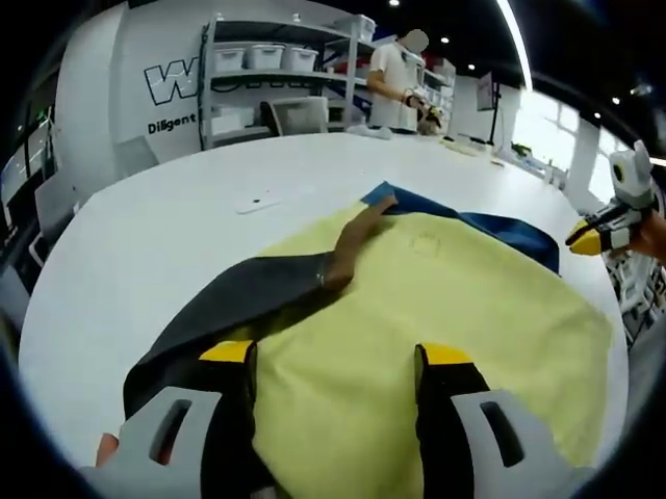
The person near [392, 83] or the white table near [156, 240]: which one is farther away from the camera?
The person
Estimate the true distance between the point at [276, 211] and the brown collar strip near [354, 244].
12.3 cm
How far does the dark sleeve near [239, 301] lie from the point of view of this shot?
12.6 cm
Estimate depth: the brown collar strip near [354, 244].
18.7 cm
